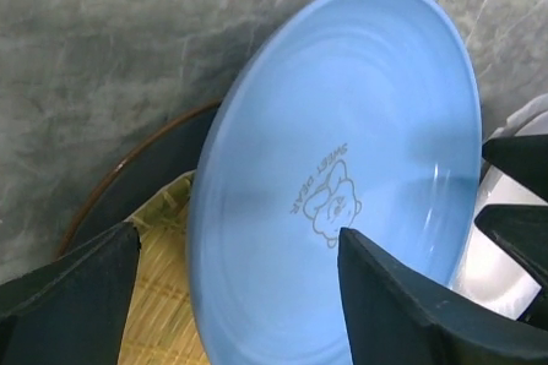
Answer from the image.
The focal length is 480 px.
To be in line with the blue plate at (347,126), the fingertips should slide 0.048 m right.
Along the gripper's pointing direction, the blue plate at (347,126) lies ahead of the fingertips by 0.083 m.
